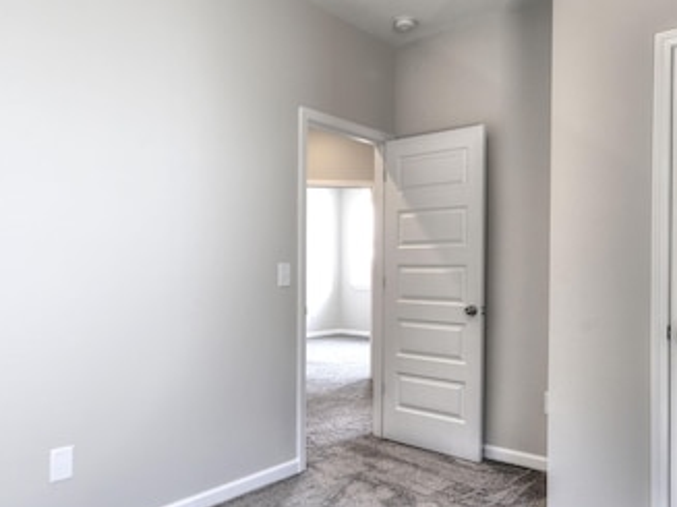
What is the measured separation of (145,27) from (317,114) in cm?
105

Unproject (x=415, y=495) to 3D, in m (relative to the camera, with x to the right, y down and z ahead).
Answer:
(0.40, 1.24, 2.84)

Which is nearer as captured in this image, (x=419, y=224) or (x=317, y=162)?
(x=419, y=224)

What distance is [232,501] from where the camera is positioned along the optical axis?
2.84m

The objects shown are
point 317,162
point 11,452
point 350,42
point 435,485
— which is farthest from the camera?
point 317,162

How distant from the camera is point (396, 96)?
12.8ft

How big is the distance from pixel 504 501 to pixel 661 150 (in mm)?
1805

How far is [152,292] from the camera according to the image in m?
2.62

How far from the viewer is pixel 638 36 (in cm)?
218

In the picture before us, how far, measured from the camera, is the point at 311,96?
3.35 metres

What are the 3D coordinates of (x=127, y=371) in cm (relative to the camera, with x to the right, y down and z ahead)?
(-89, 51, 252)

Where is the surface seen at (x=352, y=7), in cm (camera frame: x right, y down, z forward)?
(11, -143, 339)

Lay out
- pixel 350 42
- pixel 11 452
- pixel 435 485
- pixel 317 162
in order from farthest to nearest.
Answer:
pixel 317 162, pixel 350 42, pixel 435 485, pixel 11 452

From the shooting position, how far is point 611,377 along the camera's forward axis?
2210 millimetres

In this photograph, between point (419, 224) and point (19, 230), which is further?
point (419, 224)

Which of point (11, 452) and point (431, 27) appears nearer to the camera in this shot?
point (11, 452)

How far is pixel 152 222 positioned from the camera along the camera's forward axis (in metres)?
2.63

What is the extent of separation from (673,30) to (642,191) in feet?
2.02

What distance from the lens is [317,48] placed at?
11.1 ft

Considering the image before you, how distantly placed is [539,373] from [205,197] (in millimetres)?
2079

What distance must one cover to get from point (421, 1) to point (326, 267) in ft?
22.3

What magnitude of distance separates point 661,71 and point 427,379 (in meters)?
2.23

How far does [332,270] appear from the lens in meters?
9.98
